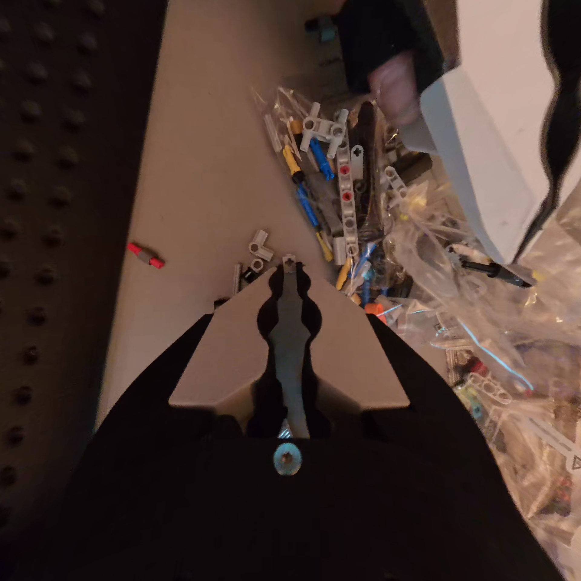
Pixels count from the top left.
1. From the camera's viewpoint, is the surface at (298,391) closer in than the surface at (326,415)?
no
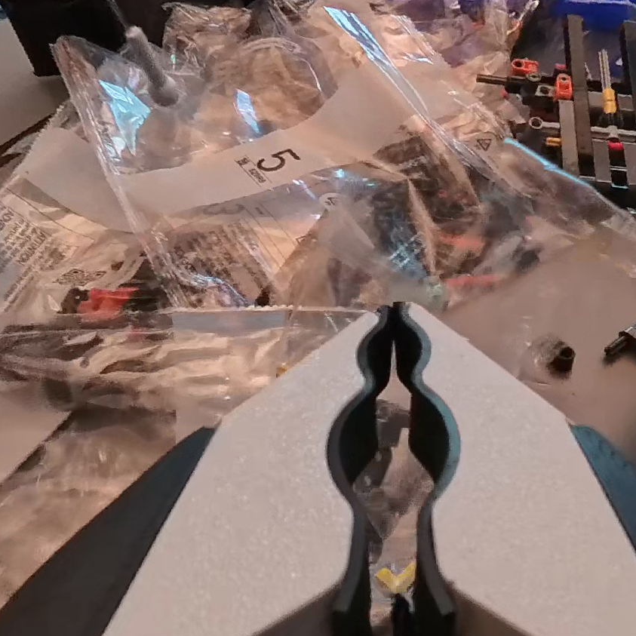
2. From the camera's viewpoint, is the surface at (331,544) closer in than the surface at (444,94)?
yes
